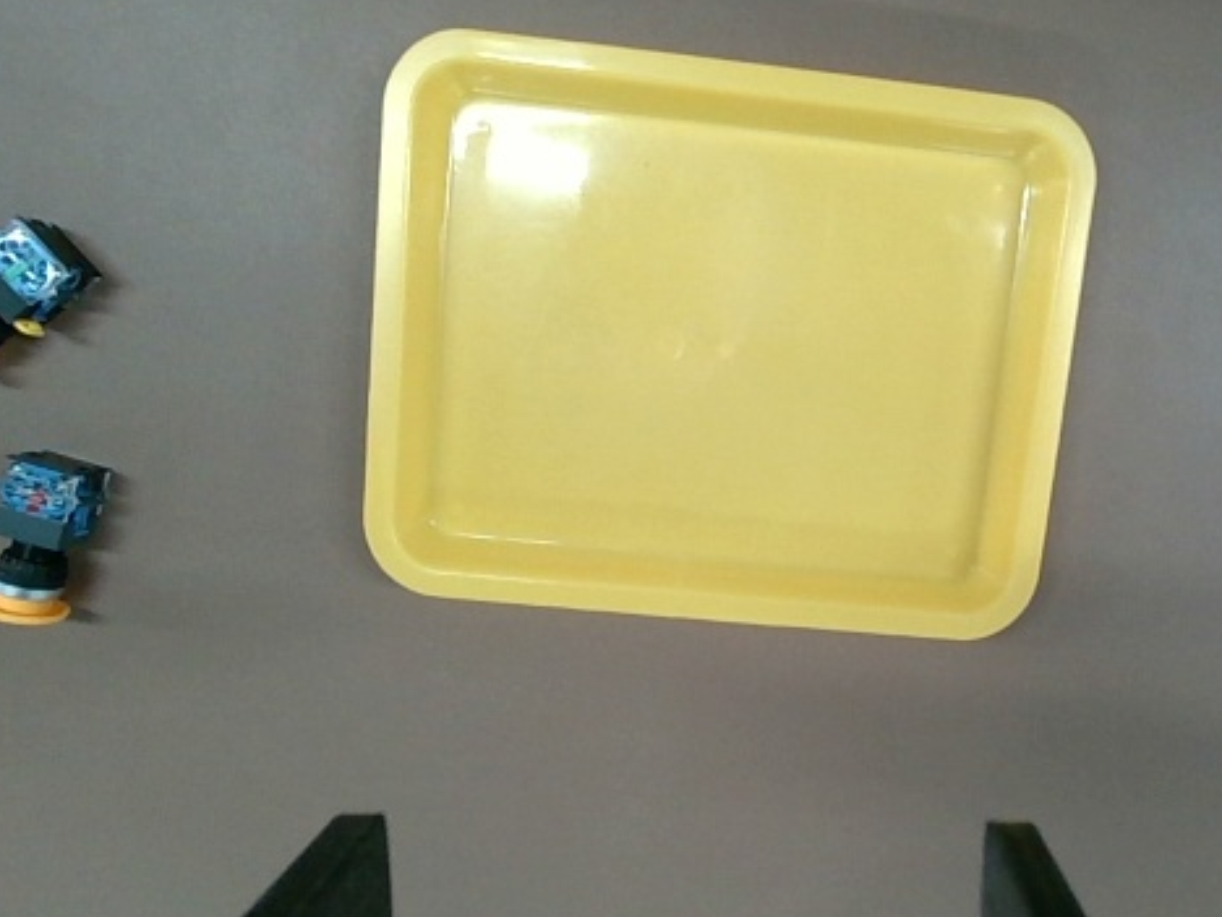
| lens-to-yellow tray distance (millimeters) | 508 |
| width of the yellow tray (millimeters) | 332 |
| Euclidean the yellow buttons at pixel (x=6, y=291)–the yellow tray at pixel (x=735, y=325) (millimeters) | 337 |
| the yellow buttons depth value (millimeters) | 459 |
